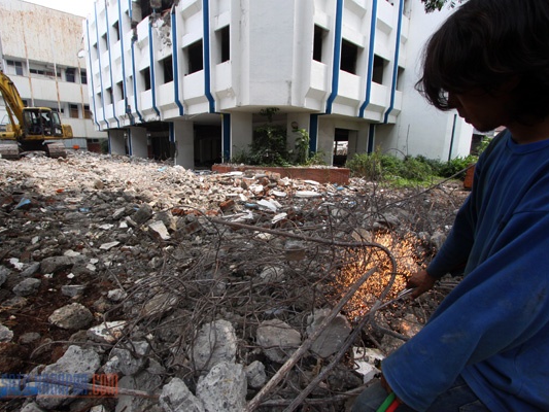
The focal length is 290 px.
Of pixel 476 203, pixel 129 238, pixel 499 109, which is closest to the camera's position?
pixel 499 109

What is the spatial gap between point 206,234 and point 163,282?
58.8 inches

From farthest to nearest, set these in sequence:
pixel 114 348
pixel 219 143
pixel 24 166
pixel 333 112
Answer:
pixel 219 143
pixel 333 112
pixel 24 166
pixel 114 348

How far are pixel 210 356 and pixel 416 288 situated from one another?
1.03 m

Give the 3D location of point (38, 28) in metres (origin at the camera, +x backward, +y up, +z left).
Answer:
(-22.28, 14.11, 18.75)

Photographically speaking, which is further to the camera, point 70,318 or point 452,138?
point 452,138

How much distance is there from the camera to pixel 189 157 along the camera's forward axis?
13.4 metres

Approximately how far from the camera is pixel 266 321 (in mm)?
1692

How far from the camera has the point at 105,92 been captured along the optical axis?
710 inches

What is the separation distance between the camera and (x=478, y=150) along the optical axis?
42.3 feet

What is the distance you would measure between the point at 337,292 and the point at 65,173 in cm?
744

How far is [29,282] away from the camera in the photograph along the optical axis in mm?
2214

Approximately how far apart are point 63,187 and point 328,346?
18.7ft

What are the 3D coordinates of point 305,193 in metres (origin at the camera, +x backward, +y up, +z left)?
(-5.51, 0.24, -0.57)

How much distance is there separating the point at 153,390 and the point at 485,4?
1.81 m

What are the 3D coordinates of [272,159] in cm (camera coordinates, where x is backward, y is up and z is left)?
(-919, 148, 8)

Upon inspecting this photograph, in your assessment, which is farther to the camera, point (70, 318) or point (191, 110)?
point (191, 110)

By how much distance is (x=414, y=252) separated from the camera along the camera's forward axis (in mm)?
2693

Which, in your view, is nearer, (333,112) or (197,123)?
(333,112)

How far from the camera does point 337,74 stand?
9572 mm

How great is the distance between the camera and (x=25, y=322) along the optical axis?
1886 millimetres

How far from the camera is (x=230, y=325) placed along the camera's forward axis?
1.62 m

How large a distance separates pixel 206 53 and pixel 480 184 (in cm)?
1036
